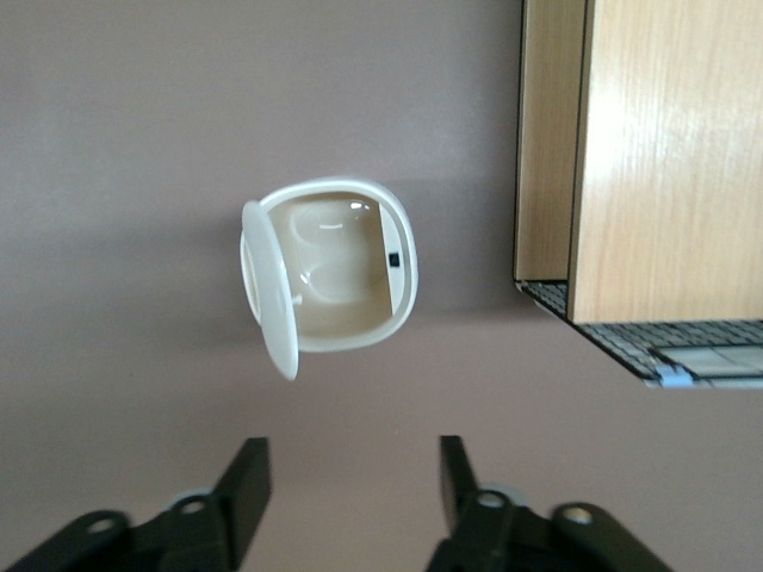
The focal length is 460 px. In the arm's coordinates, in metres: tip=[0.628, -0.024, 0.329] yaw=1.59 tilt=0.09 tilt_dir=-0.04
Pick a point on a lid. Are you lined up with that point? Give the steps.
Lid: pixel (274, 304)
Going straight down, the gripper lands at: (380, 269)
Gap right in the picture ≈ -0.065 m
Gap up in the picture ≈ 0.010 m (measured parallel to the ground, though from here the point appears below the landing spot)
Picture right, in the arm's axes = (cos(yaw), sin(yaw)) = (cos(1.59), sin(1.59)) = (-0.019, 1.000)
Picture up, in the arm's axes = (-sin(yaw), cos(yaw)) = (-1.000, -0.019)
Move = gap right · picture right + gap up · picture up = -0.065 · (-0.019, 1.000) + 0.010 · (-1.000, -0.019) = (-0.009, -0.065) m
New position = tip + move = (0.628, -0.024) + (-0.009, -0.065) = (0.619, -0.089) m
Length of the move = √((-0.009)² + (-0.065)²) = 0.066 m
Lined up (within 0.02 m)? 0.066 ≥ 0.02, so no
